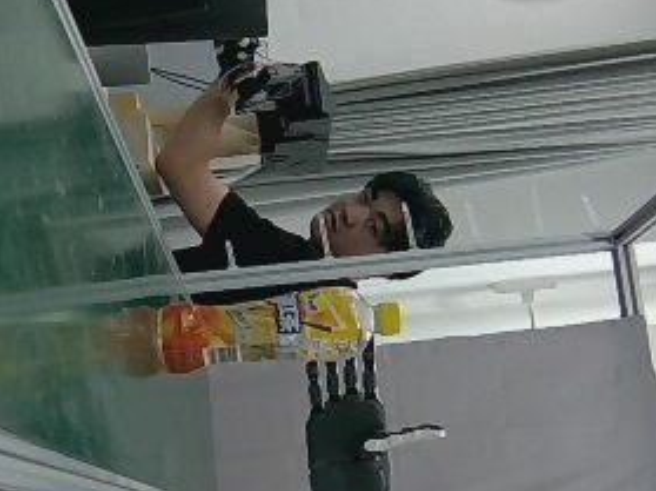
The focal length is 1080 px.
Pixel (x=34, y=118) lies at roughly 19 in from the camera.
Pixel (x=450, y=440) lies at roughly 73 in from the camera.
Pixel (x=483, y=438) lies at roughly 73 in from the camera.
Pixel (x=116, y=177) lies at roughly 30 in from the camera.
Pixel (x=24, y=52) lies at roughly 19 in from the camera.
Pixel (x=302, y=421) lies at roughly 72 in from the camera.
